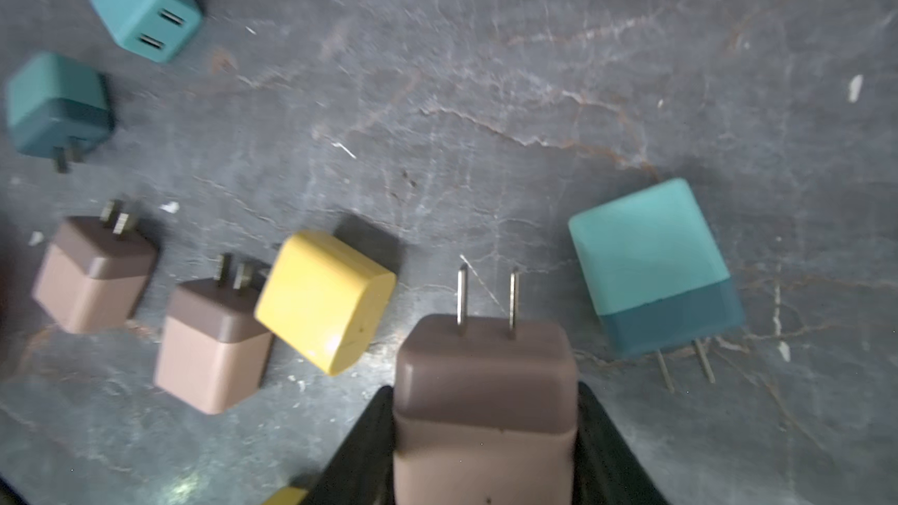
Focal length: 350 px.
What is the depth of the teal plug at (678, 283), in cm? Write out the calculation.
Physical size ≈ 4.1 cm
Endpoints: (596, 314), (726, 266)
Apparent size = √((726 - 596)² + (314 - 266)²) = 139 px
Depth = focal length × physical size / apparent size = 350 × 4.1 / 139 = 10.3 cm
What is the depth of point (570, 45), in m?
0.150
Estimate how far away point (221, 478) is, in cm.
17.7
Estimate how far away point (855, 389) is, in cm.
11.6
